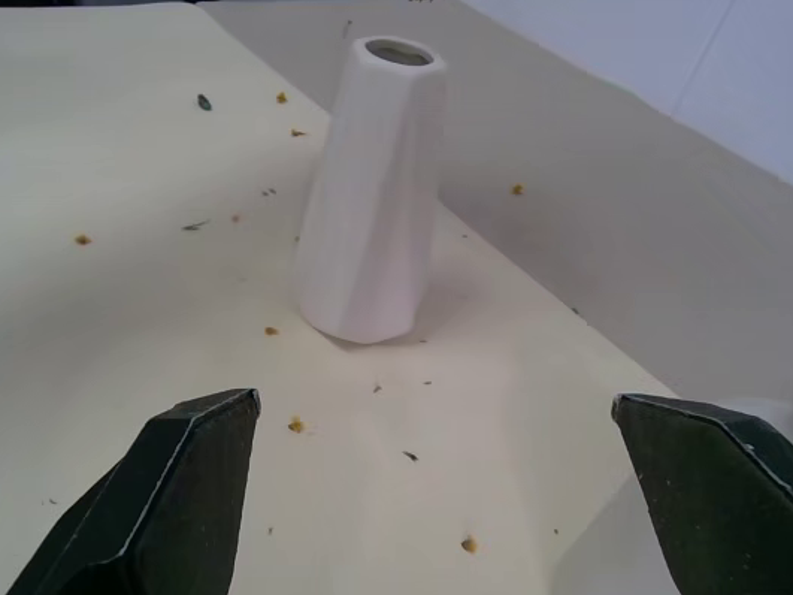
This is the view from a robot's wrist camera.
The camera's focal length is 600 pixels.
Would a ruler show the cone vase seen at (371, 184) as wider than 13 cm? No
